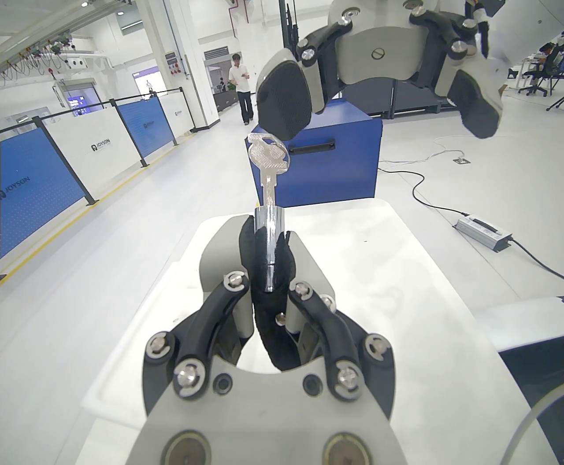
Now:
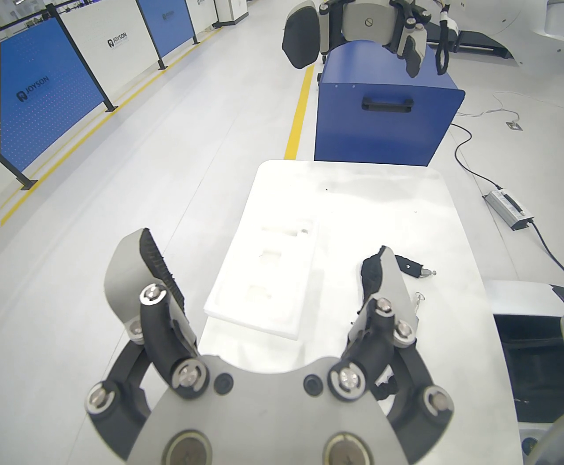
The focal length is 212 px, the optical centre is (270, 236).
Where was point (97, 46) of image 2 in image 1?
[80, 150]
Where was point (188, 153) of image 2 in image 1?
[159, 232]
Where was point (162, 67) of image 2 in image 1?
[144, 165]
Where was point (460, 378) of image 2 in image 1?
out of view
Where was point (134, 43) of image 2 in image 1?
[116, 147]
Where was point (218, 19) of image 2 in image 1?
[195, 126]
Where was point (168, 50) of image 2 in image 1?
[150, 152]
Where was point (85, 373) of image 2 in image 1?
out of view
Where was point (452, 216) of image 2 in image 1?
[408, 238]
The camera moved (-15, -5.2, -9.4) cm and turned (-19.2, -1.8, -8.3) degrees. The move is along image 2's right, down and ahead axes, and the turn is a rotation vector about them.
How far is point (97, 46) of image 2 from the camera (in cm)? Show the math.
Match in image 1: (80, 150)
Lens distortion: too large to triangulate
Depth by eye ≈ 237.6 cm
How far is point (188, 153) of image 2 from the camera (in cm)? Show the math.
Match in image 1: (159, 232)
Lens distortion: small
With the camera's turn undone = (159, 232) rotated by (19.2, 1.8, 8.3) degrees = (166, 141)
Shift in x = 166 - 188 = -22 px
Pixels from centre = 166 - 270 = -104 px
Depth = (focal length * move right - pixels from centre * move ahead) / shift = (212 * (-15) - (-104) * (-9.4)) / (-22) = (-3180 - 977.6) / (-22) = -4157.6 / (-22) = 189.0 cm
